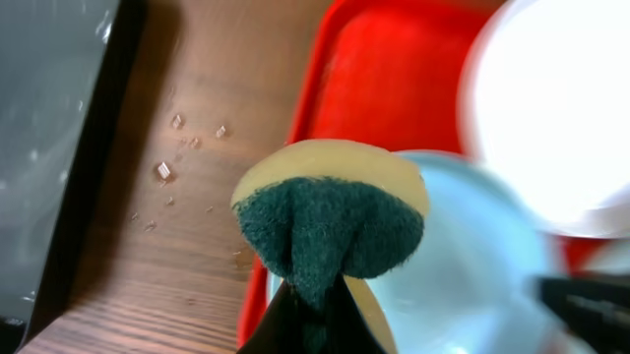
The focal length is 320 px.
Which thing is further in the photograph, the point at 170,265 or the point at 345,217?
the point at 170,265

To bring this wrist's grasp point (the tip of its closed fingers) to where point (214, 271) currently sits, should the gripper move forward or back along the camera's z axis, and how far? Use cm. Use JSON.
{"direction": "forward", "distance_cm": 13.2}

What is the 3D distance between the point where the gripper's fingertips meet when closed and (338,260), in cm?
2.6

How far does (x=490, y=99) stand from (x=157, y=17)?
245mm

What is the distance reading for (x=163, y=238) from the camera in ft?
0.74

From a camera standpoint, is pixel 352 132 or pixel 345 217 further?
pixel 352 132

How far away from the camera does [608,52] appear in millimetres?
231

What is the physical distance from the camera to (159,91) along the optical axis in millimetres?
230

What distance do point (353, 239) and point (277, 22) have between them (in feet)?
0.68

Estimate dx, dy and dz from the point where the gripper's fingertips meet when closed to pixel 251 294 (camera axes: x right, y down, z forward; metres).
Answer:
(-0.045, 0.049, 0.132)

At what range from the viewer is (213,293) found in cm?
22.7

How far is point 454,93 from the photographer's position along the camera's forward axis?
0.24m

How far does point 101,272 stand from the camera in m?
0.22

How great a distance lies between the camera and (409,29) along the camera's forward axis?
0.24 m

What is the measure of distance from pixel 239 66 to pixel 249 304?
0.564 ft

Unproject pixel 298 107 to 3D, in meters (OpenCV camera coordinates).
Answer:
(-0.012, -0.051, 0.229)

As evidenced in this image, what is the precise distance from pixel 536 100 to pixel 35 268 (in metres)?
0.38

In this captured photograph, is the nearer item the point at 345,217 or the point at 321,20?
the point at 345,217

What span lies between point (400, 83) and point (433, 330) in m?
0.18

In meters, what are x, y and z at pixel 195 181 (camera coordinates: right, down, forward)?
(-0.086, 0.002, 0.229)

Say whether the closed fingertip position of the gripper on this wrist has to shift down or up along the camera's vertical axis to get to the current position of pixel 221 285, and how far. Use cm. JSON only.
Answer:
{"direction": "down", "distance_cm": 4.3}

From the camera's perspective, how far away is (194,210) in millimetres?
228

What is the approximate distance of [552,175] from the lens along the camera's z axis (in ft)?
0.76

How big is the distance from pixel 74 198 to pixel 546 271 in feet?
1.07

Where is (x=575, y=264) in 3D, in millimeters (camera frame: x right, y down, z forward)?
(194, 64, 236)
